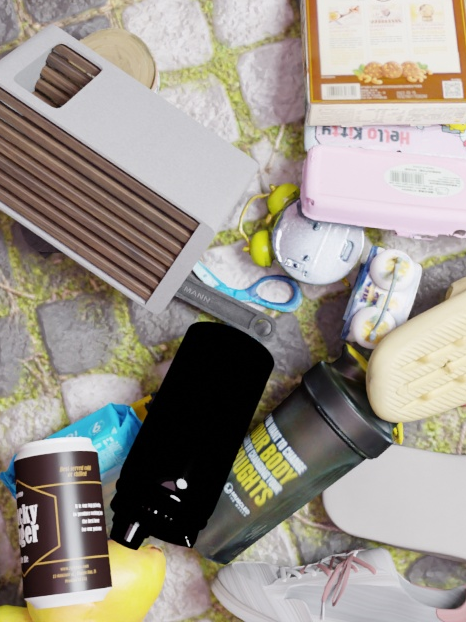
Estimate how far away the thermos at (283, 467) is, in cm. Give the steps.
Opposite edges: (194, 549), (379, 418)
Physical size parallel to the image plane ≈ 20.3 cm
Apparent size = √((379 − 194)² + (549 − 418)²) = 227 px
Focal length ≈ 920 px
Distance from the camera = focal length × physical size / apparent size = 920 × 20.3 / 227 = 82.3 cm
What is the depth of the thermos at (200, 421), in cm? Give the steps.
Opposite edges: (231, 326), (136, 549)
Physical size parallel to the image plane ≈ 21.0 cm
Apparent size = √((231 − 136)² + (549 − 326)²) = 242 px
Distance from the camera = focal length × physical size / apparent size = 920 × 21.0 / 242 = 79.8 cm
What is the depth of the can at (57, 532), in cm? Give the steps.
Opposite edges: (52, 438), (70, 605)
Physical size parallel to the image plane ≈ 13.8 cm
Apparent size = √((70 − 52)² + (605 − 438)²) = 168 px
Distance from the camera = focal length × physical size / apparent size = 920 × 13.8 / 168 = 75.6 cm
